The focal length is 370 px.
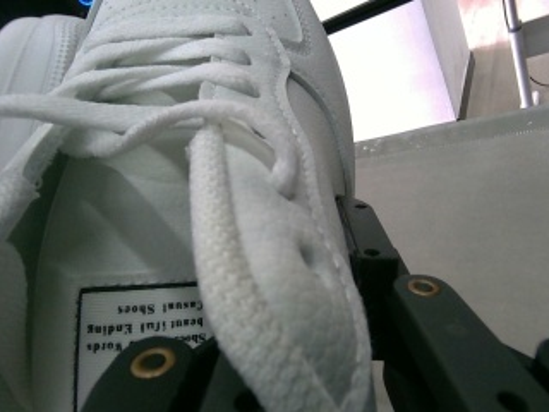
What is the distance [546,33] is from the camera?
1341 millimetres

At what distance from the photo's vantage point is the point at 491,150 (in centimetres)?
27.8

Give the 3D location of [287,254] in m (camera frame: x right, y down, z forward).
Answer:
(0.002, 0.008, 0.062)

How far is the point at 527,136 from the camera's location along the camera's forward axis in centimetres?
26.7

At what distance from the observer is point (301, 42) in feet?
0.400

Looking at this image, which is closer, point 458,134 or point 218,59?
point 218,59

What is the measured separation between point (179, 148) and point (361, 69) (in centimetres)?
173.2

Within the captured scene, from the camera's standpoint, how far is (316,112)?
0.113m

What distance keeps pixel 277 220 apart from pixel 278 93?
4.0 centimetres

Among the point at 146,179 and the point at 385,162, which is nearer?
the point at 146,179

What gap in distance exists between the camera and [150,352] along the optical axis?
6.2 centimetres

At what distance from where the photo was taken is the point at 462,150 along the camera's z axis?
11.63 inches

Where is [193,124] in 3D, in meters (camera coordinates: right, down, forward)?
(-0.018, -0.018, 0.085)

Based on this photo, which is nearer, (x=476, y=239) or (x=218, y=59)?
(x=218, y=59)

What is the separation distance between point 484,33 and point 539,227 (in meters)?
2.501

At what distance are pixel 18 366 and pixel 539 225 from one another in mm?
255

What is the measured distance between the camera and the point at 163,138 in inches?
3.65
